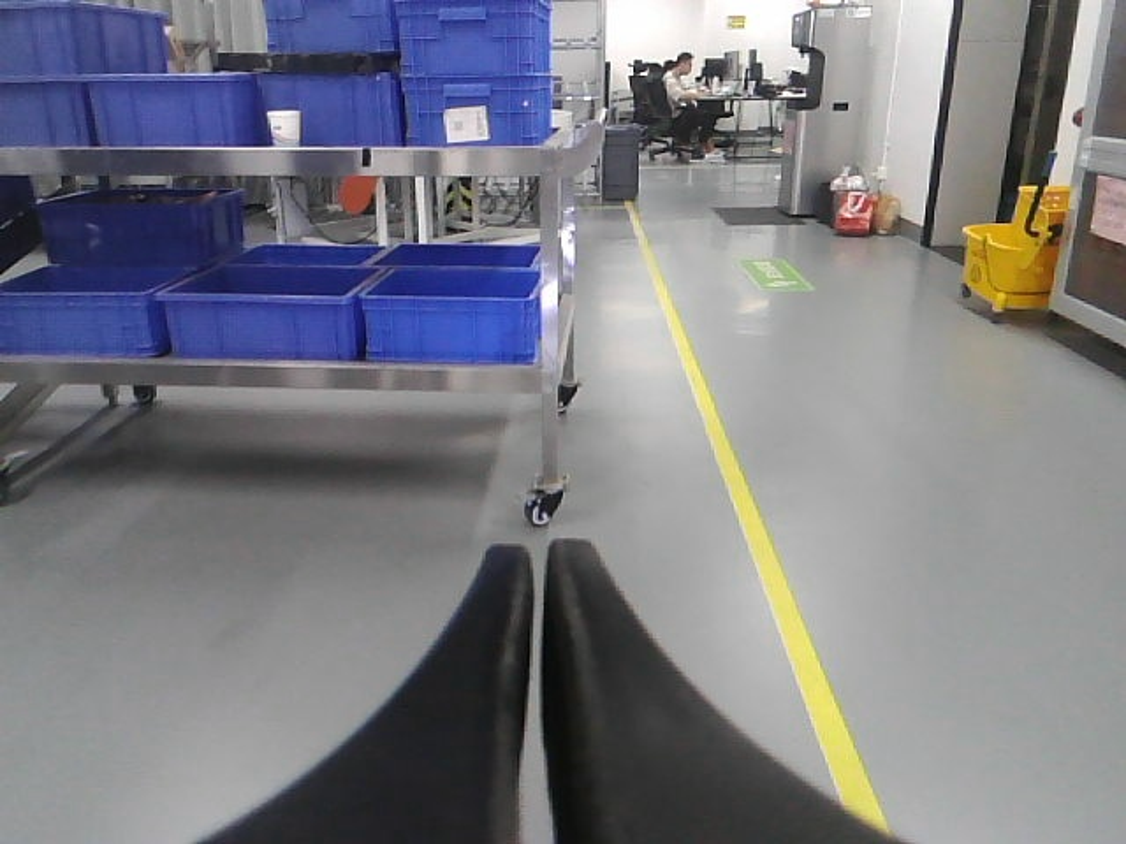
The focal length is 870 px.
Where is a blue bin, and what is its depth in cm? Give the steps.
Location: (467, 315)
Endpoints: (365, 315), (539, 315)
Size in pixels = 539 - 365 = 174 px
Physical size ~ 40.3 cm
Distance from the camera = focal length * physical size / size in pixels = 870 * 40.3 / 174 = 201.5 cm
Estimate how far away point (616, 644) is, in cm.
8.9
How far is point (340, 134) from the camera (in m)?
1.949
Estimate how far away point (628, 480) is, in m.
2.264
